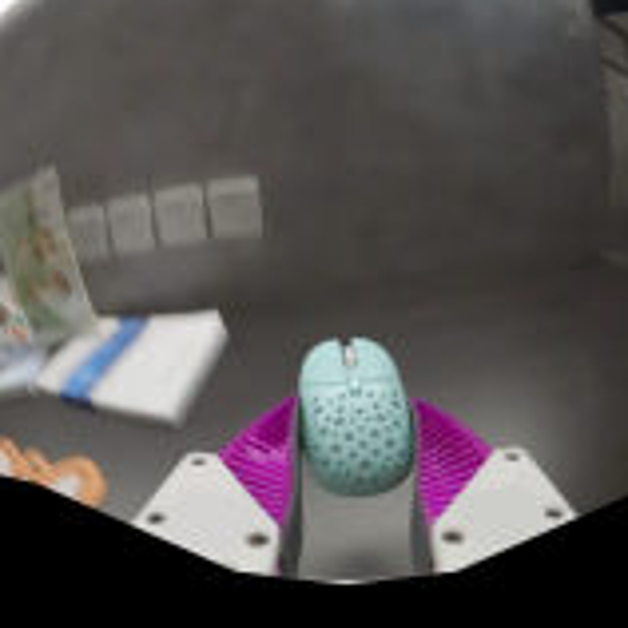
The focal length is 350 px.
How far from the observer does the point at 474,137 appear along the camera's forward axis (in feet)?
1.830

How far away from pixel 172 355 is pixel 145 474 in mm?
201

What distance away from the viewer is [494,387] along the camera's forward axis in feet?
1.243

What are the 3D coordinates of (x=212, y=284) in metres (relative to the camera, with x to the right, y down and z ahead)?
(-0.189, -0.052, 0.628)

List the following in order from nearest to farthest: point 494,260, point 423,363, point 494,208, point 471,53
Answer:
point 423,363, point 471,53, point 494,208, point 494,260

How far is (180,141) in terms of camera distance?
509mm

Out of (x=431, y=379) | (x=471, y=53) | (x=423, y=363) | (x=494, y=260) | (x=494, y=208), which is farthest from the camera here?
(x=494, y=260)

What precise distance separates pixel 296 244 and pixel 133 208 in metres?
0.310

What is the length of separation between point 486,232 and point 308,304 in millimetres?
399

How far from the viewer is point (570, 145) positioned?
57.5 centimetres

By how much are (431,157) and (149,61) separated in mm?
555

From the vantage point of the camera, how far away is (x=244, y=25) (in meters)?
0.429

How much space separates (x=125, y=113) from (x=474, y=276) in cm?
76.8

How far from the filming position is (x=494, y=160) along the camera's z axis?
0.581 metres

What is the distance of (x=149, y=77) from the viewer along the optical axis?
44.8 centimetres

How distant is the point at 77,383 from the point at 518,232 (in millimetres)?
883

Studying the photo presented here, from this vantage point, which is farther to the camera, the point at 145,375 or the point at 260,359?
the point at 260,359

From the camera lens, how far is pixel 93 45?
391 mm

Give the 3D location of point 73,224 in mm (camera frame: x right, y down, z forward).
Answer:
(-473, -152, 535)

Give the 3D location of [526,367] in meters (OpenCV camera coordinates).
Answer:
(0.279, 0.080, 0.399)

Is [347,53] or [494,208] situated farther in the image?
[494,208]

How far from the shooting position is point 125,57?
0.420 m

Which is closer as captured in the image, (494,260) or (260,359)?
(260,359)
